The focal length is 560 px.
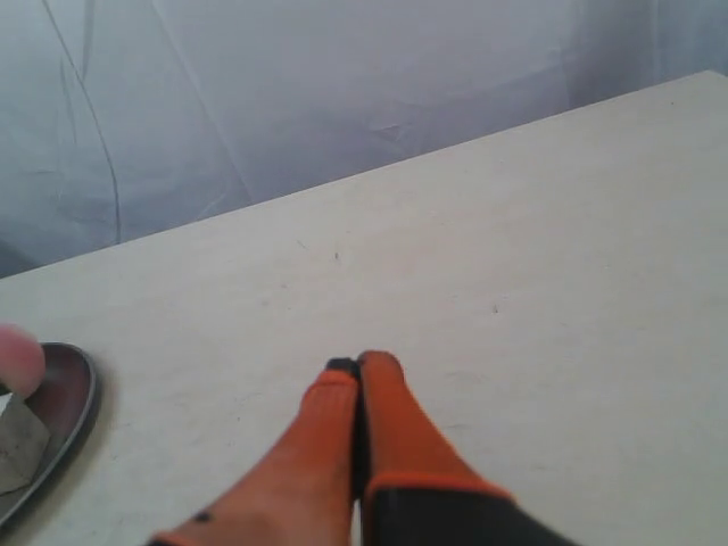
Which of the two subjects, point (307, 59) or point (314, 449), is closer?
point (314, 449)

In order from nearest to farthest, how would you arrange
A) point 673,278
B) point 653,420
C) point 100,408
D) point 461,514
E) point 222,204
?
point 461,514 < point 653,420 < point 673,278 < point 100,408 < point 222,204

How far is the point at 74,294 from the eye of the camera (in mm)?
664

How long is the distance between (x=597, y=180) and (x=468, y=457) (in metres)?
0.315

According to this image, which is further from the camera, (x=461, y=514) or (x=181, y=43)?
(x=181, y=43)

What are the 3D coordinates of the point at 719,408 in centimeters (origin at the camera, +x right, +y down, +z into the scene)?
(18.8, 8.4, 29.8)

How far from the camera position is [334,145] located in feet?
2.688

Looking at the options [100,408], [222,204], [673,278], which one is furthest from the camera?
[222,204]

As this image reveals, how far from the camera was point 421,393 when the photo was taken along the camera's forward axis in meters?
0.370

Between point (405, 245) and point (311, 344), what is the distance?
140 mm

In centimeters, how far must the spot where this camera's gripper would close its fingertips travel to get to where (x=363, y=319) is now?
33.5

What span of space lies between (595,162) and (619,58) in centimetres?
27.4

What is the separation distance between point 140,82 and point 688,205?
672 millimetres

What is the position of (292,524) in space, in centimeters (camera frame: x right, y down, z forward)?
(-0.8, 3.0, 6.1)

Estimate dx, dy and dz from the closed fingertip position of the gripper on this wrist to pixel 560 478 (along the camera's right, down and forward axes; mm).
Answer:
(103, 86, 173)

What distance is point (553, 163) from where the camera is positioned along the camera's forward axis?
1.883ft

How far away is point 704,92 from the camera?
0.602 m

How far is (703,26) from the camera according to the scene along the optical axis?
2.354 feet

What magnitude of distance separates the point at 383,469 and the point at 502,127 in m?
0.776

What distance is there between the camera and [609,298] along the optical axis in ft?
1.279

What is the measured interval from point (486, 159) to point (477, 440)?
0.375 m

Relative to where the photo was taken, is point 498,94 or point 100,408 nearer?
point 100,408

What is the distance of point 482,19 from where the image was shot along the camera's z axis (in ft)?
2.339

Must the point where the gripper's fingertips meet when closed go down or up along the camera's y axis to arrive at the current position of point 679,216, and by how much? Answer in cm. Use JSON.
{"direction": "up", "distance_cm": 5.8}

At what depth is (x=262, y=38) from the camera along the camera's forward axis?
0.733 metres

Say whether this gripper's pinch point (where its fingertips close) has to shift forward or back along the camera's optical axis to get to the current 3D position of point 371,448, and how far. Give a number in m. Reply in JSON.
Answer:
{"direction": "back", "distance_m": 0.031}

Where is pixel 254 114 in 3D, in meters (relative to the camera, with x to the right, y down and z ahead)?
(-0.153, -0.192, 0.793)
